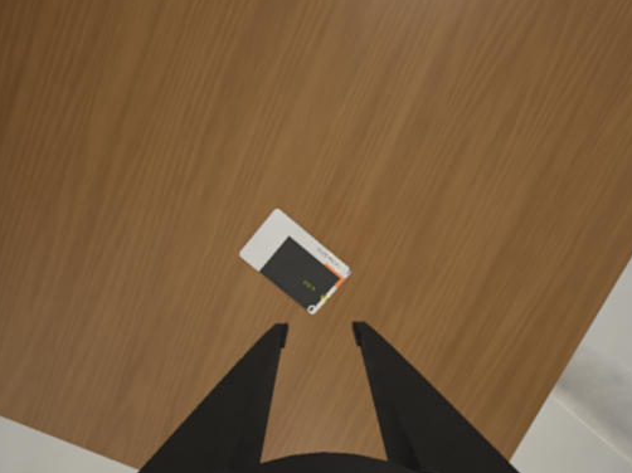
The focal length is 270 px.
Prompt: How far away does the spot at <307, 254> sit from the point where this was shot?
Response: 9.2 in from the camera.

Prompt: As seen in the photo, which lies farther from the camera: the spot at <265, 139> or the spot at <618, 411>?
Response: The farther one is the spot at <618, 411>.

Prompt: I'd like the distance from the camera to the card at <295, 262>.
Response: Looks like 9.2 in.

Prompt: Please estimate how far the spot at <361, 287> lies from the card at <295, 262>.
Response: Straight line: 2.5 in.

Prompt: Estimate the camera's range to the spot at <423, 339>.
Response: The camera is 9.6 in from the spot at <423, 339>.

